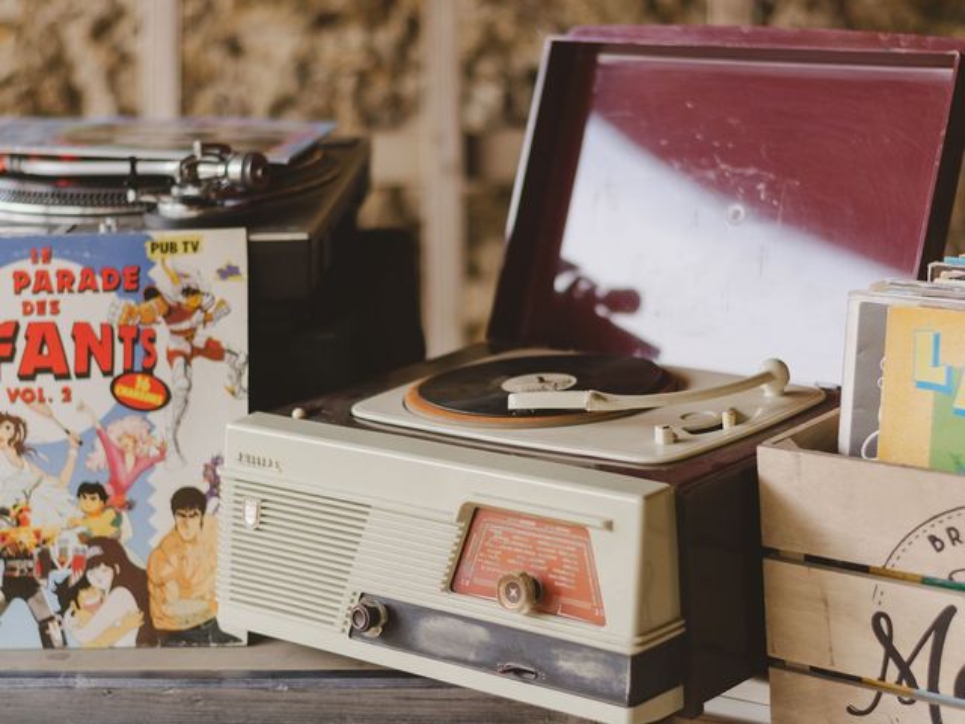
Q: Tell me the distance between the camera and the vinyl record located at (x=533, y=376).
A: About 5.1 ft
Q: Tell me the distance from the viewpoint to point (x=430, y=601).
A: About 4.6 ft
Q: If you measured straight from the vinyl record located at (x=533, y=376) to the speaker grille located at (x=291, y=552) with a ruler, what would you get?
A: About 0.7 ft
